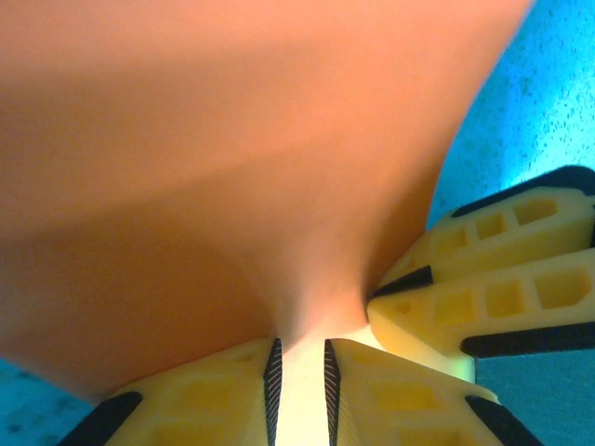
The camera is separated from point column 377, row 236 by 10.9 centimeters.
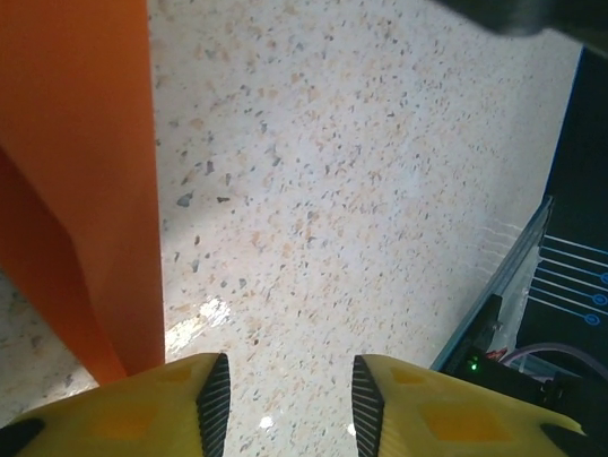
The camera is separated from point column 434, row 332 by 32.2 centimeters.
